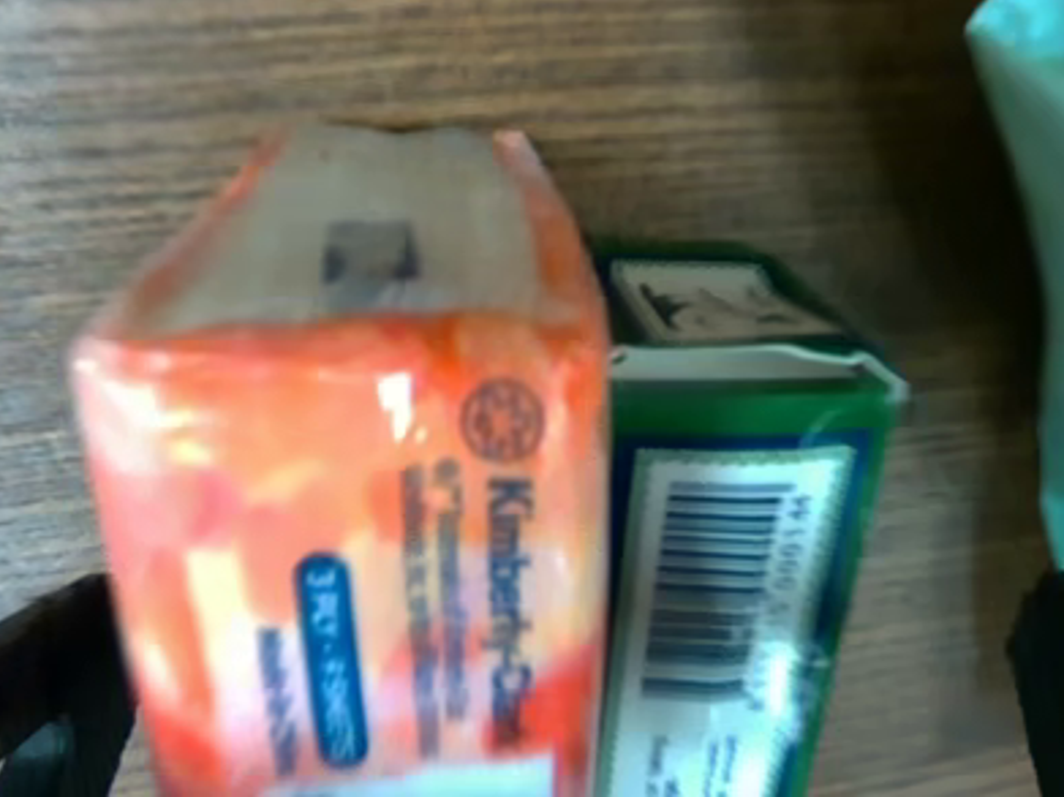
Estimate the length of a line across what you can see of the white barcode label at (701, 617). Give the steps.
Real span ≈ 1.7 cm
Edge pixels: (623, 609), (812, 630)
Span in pixels = √((812 - 623)² + (630 - 609)²) = 190 px
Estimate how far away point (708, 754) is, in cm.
8.1
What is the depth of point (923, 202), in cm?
10.0
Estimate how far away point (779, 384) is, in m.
0.07
